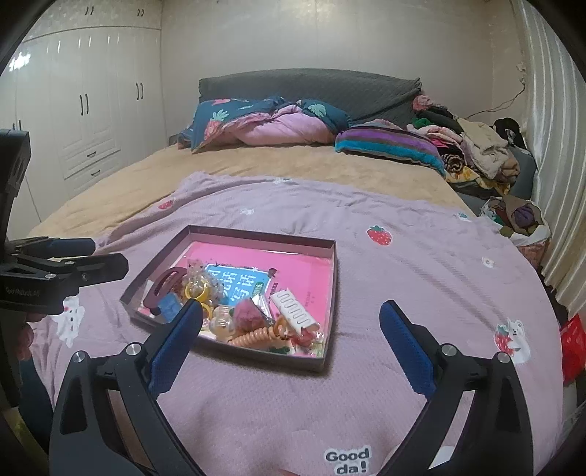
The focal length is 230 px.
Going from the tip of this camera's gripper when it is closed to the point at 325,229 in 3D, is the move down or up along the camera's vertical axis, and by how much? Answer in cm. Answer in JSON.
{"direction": "up", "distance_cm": 6.0}

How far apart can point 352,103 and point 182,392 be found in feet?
6.976

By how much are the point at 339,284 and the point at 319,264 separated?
5.9 centimetres

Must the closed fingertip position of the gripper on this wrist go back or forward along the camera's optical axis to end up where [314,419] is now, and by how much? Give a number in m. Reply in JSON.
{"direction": "forward", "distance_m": 0.054}

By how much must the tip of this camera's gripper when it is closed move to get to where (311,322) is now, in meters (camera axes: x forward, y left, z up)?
(0.119, -0.022, -0.058)

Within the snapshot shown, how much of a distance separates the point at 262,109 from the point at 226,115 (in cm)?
22.3

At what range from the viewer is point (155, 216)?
1.702 feet

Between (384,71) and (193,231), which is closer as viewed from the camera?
(193,231)

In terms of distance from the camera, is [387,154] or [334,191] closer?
[334,191]

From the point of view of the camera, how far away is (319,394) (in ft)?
0.682

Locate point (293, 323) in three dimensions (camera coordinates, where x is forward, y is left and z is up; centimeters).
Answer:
(25.0, -0.3, -9.7)

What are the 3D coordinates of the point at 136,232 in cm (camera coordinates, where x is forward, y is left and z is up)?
(44.2, 36.8, 1.9)

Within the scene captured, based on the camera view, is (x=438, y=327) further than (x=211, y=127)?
No

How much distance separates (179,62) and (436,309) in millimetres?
3159

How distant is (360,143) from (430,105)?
108.2 cm

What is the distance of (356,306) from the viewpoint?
0.314 meters

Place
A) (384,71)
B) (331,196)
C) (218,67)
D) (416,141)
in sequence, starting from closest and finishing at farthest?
(331,196) → (416,141) → (384,71) → (218,67)

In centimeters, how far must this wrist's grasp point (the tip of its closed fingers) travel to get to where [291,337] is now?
15.2

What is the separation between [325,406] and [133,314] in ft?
0.945

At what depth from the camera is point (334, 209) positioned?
0.559 metres

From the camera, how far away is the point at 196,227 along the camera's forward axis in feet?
1.442

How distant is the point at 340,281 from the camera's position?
0.356 metres

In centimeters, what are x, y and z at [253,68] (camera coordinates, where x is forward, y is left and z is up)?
(181.1, 39.2, 178.7)

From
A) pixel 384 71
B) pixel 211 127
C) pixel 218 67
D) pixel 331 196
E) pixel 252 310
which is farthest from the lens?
pixel 218 67

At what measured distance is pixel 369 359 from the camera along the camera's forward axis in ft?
0.789

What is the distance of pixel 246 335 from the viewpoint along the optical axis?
248mm

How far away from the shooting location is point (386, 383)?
8.23 inches
